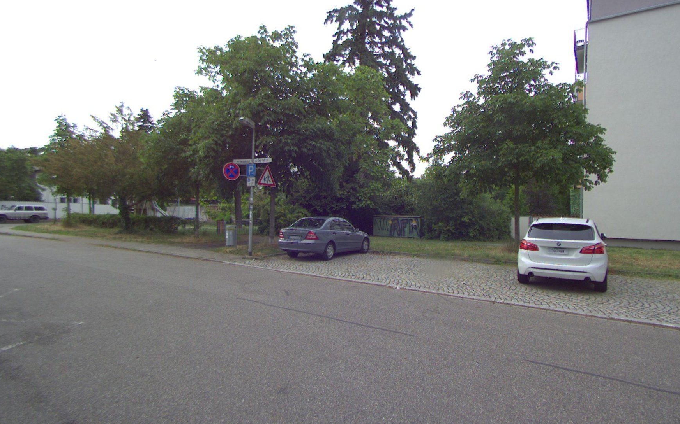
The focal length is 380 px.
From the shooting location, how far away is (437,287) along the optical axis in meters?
8.54

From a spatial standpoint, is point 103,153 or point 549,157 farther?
point 103,153

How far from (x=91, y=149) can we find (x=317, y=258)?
509 inches

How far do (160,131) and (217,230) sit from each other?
289 inches

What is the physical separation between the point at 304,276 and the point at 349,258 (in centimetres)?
366

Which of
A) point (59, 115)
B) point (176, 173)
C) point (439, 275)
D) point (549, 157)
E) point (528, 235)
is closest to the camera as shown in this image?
point (528, 235)

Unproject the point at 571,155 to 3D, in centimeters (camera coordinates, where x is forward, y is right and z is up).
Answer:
(1304, 776, 182)

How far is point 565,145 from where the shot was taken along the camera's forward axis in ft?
40.6

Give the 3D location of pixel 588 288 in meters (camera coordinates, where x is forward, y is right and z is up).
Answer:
(8.46, 5.43, -1.62)

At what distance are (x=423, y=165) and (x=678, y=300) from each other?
164ft

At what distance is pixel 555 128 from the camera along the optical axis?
12668 mm

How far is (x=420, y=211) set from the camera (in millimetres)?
23653

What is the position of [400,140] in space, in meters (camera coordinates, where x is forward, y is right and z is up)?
(35.95, 5.58, 6.40)

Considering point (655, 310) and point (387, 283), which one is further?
point (387, 283)

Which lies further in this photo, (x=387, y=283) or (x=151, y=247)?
(x=151, y=247)

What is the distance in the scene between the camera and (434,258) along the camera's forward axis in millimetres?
13062

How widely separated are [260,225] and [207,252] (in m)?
11.0

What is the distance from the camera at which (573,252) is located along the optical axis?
8343 mm

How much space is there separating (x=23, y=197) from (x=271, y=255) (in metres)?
44.4

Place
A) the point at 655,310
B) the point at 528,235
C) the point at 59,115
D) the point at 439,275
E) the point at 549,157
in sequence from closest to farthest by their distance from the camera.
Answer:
the point at 655,310 → the point at 528,235 → the point at 439,275 → the point at 549,157 → the point at 59,115

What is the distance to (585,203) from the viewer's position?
70.4 feet

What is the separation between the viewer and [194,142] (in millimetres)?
15192

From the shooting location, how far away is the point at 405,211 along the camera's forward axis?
2654 cm
